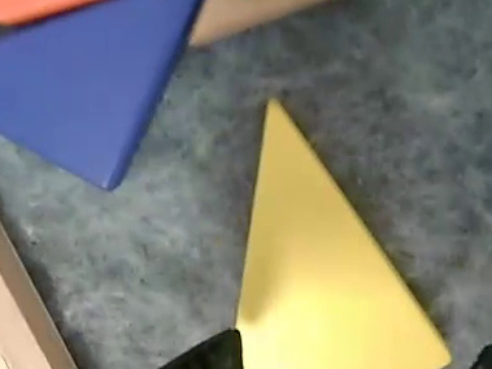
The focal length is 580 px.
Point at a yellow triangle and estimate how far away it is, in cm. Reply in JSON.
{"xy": [314, 322], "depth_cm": 13.6}
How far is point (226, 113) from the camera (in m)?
0.12
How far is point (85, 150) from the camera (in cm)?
12.0
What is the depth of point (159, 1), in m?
0.11
